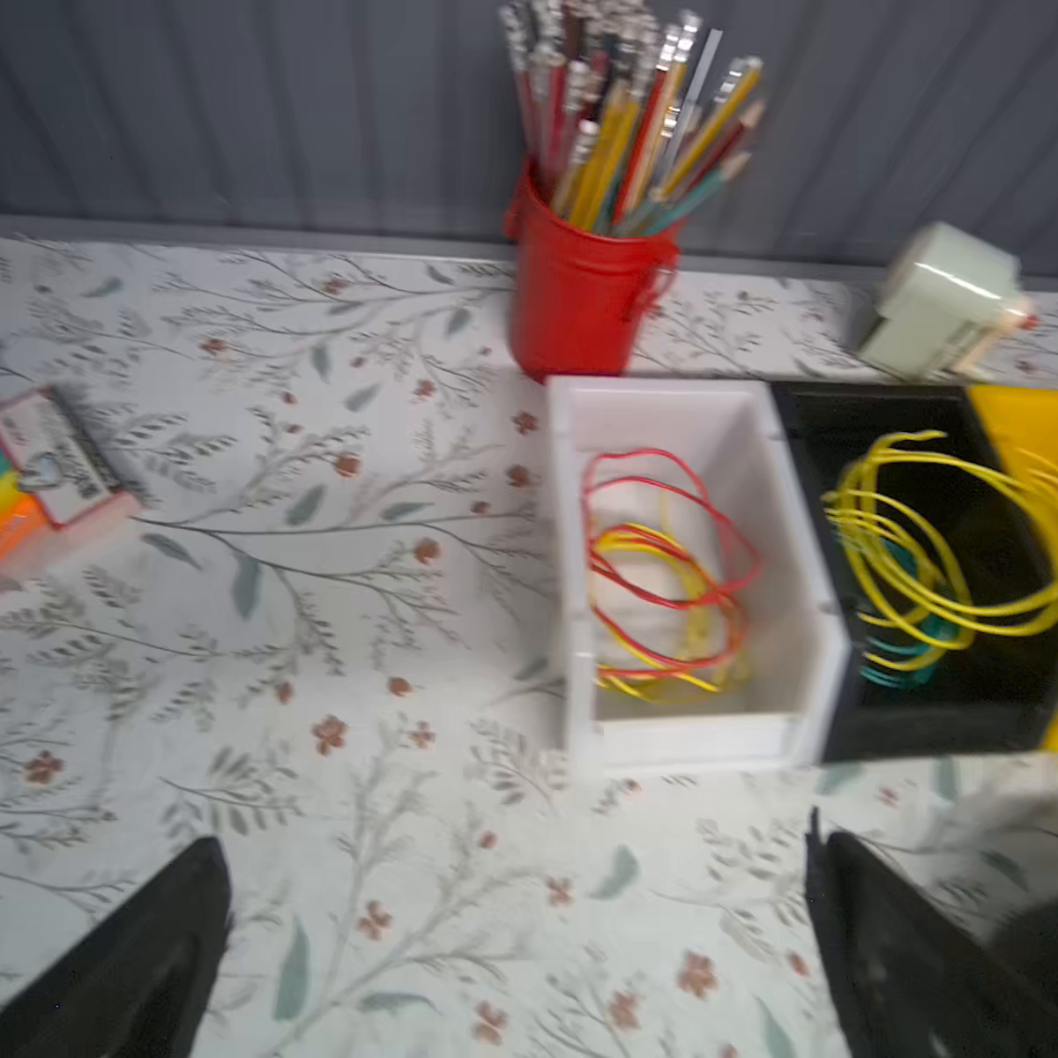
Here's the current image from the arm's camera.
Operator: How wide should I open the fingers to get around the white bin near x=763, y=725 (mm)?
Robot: 124 mm.
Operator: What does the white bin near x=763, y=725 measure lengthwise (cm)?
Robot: 18.3 cm.
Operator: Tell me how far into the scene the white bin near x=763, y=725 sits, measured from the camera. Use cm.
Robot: 27.4 cm.
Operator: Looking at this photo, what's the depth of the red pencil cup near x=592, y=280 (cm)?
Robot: 33.2 cm.
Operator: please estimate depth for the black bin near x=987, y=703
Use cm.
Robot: 29.1 cm.
